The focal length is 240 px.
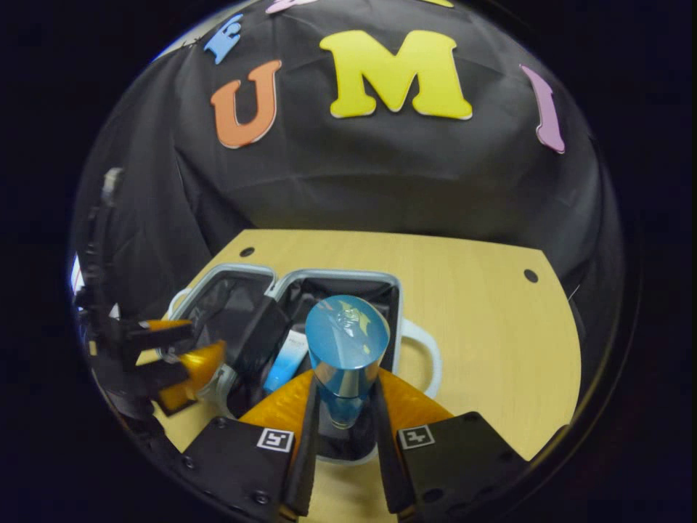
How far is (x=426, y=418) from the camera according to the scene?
0.08 m

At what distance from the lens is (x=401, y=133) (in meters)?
0.48

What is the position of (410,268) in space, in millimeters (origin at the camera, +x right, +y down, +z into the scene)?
(149, 19, 526)

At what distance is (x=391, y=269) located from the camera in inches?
20.90

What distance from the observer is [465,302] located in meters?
0.42

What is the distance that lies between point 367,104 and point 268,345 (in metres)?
0.66

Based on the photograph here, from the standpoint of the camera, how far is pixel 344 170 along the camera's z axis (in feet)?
1.98

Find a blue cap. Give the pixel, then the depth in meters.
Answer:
[346, 341], 0.087 meters

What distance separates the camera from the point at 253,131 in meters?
0.58

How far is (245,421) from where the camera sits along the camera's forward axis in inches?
2.89

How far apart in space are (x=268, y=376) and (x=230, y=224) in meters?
0.83

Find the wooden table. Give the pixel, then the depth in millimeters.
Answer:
[488,319], 372 millimeters

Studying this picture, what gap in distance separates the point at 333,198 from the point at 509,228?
0.56 meters

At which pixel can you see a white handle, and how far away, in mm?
(432, 350), 313 mm

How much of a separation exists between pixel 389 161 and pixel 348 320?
572 mm

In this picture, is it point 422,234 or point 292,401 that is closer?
point 292,401

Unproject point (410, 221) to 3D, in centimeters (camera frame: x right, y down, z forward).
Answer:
(18.5, -13.7, 64.8)

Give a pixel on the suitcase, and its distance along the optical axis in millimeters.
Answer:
(343,274), 401 millimeters

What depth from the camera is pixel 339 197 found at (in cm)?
66.7

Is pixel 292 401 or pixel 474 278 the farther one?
pixel 474 278

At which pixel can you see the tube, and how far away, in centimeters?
[287,359], 32.2 centimeters

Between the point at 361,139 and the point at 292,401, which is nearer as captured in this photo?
the point at 292,401
